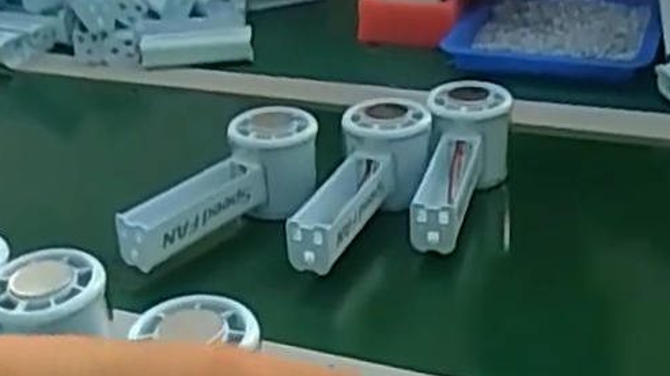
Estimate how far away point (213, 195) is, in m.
0.554
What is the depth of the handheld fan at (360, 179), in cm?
58.7
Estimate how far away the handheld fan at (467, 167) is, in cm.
60.6
